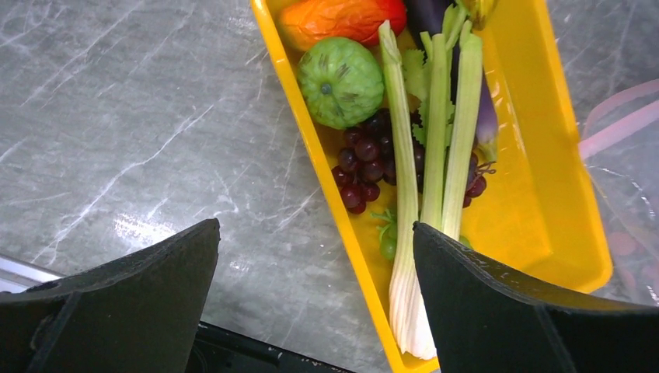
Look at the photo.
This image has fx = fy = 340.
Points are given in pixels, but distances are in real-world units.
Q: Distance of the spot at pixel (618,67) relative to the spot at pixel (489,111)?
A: 7.9 inches
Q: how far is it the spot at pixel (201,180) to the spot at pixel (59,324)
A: 10.7 inches
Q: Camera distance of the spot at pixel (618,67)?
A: 15.2 inches
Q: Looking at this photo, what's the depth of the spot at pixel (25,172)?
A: 11.7 inches
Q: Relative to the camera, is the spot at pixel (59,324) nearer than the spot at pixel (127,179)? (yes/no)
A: yes
